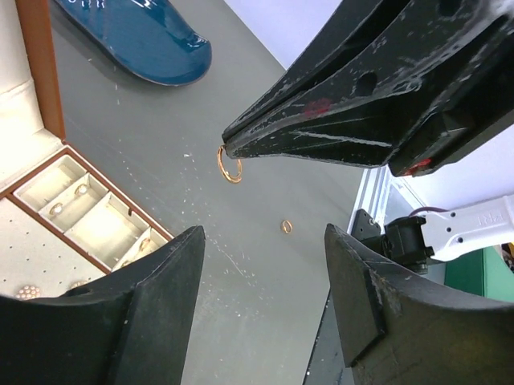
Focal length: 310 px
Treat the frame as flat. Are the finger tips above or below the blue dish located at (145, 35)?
Below.
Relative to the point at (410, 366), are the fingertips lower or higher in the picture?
Higher.
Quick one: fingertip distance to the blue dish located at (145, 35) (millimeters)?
About 402 mm.
